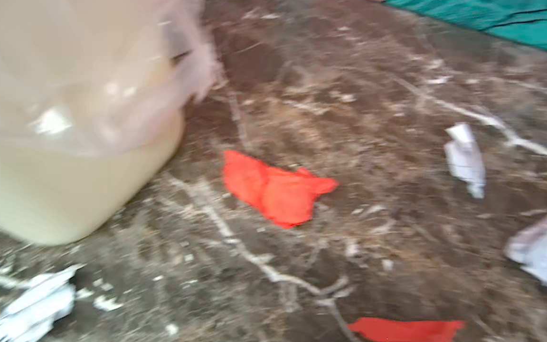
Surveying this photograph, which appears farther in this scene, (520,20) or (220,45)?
(520,20)

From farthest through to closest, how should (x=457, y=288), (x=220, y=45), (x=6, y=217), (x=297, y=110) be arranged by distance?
(x=220, y=45) → (x=297, y=110) → (x=457, y=288) → (x=6, y=217)

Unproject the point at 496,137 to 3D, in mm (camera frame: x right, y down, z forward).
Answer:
(226, -30, 343)

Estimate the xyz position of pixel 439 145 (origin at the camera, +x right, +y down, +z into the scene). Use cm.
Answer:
(16.6, -2.2, 33.6)

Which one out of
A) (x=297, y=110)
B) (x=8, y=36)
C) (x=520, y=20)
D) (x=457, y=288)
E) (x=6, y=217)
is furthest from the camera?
(x=520, y=20)

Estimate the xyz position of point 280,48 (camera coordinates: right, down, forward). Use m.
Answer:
(0.008, -0.138, 0.407)

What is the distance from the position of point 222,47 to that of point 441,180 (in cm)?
28.3

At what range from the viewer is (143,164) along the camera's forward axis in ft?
0.929

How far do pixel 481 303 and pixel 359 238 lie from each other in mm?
102

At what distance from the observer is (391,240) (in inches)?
11.05

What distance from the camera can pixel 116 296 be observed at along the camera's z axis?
24.8 cm

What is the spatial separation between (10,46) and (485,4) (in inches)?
20.28

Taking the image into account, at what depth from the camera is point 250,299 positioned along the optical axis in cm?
25.0

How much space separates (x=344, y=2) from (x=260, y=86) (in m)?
0.182

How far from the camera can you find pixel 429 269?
0.268 m

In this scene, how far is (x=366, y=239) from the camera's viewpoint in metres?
0.281

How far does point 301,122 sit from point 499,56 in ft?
0.840

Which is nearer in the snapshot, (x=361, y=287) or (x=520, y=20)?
(x=361, y=287)

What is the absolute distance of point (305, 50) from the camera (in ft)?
1.330

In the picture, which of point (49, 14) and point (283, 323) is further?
point (283, 323)

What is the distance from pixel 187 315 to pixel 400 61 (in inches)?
13.80

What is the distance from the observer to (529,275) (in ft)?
0.880

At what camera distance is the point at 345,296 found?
9.99 inches
